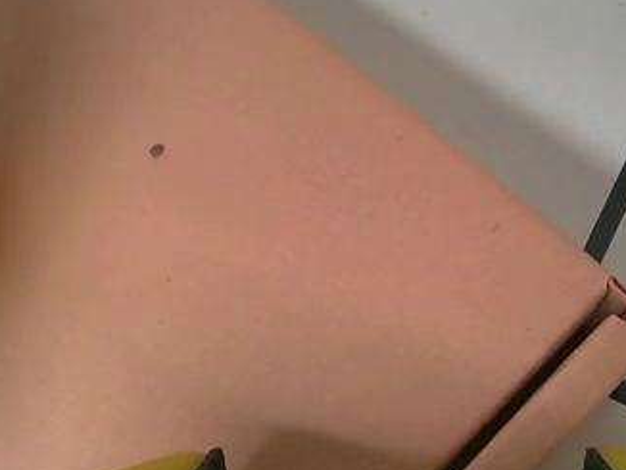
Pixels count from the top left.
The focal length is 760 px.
the surface at <227, 225> depth (from camera) (centimetres)	11.2
measured depth of the surface at <454, 131> (centimetres)	15.2
measured distance the surface at <37, 223> to the surface at <454, 131> (centimetres)	7.9
the surface at <24, 401> depth (centimetres)	11.3
nearest to cam (the surface at <385, 447>|the surface at <164, 139>)	surface at <385, 447>
